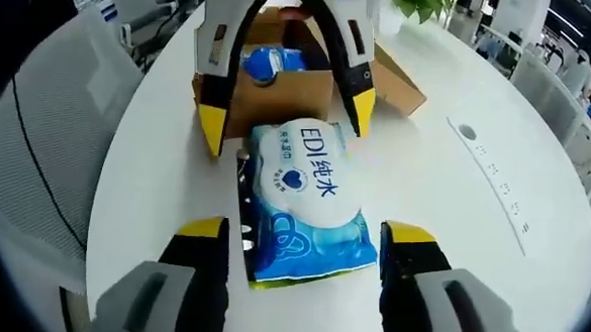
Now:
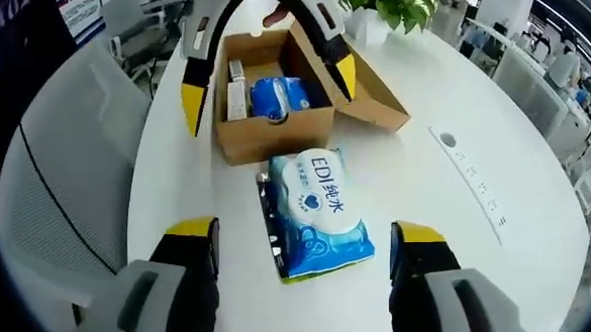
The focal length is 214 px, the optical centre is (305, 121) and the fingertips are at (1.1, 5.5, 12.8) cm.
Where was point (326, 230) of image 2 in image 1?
[310, 221]
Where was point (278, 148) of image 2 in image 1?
[263, 116]
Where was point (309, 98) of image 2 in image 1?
[307, 67]
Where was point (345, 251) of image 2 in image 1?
[335, 254]
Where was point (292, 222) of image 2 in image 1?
[264, 206]
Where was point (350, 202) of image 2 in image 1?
[346, 185]
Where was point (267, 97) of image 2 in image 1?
[260, 65]
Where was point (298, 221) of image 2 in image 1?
[271, 204]
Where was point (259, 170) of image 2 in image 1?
[241, 145]
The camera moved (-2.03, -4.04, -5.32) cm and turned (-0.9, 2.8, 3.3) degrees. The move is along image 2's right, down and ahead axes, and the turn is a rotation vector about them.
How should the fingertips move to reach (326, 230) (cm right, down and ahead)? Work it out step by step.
Same point in image 1: (310, 221)
Lens distortion: too large to triangulate
Estimated depth ~ 18.4 cm
Right of the camera ~ 2.1 cm
Down from the camera ~ 10.4 cm
Offset = (right, down, depth) - fingertips = (2.1, 10.4, 18.4) - (1.1, 5.5, 12.8) = (1.0, 4.9, 5.6) cm
Between the fingers? no
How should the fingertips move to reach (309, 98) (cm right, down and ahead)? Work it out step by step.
Same point in image 1: (307, 67)
Lens distortion: small
Without the rotation = (307, 67) rotated by (0.9, -2.8, -3.3) degrees = (293, 64)
Parallax in y = 64 - 98 = -34 px
Pixels from centre = 64 - 121 = -57 px
Depth = (focal length * move down - pixels from centre * move ahead) / parallax = (214 * (-4.04) - (-57) * (-5.32)) / (-34) = (-864.56 - 303.24) / (-34) = -1167.8 / (-34) = 34.3 cm
Right of the camera = (x - centre x) * depth / focal length = (309 - 305) * 34.3 / 214 = 0.6 cm
Down from the camera = (y - centre y) * depth / focal length = (98 - 121) * 34.3 / 214 = -3.7 cm
Offset = (right, down, depth) - fingertips = (0.6, -3.7, 34.3) - (1.1, 5.5, 12.8) = (-0.5, -9.2, 21.5) cm
Between the fingers? no
